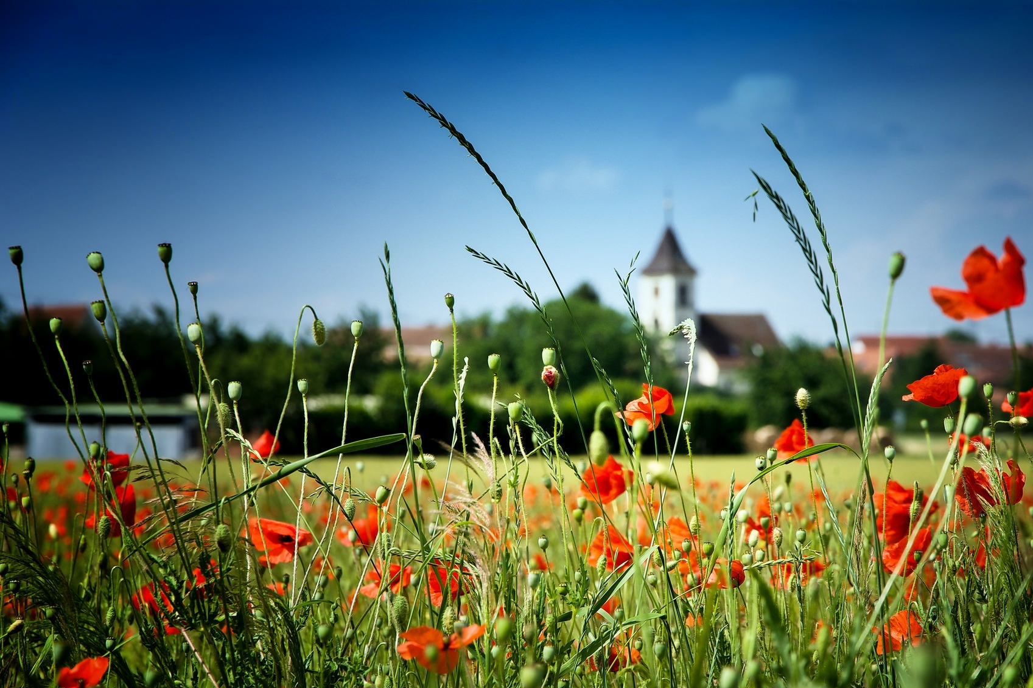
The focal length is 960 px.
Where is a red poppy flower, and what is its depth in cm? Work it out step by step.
Pixel: (985, 284)
Edges: (943, 311), (1025, 260)
Span in pixels = √((1025 − 943)² + (311 − 260)²) = 97 px
True span ≈ 7.0 cm
Depth = focal length × true span ÷ span in pixels = 960 × 7.0 ÷ 97 = 69.3 cm
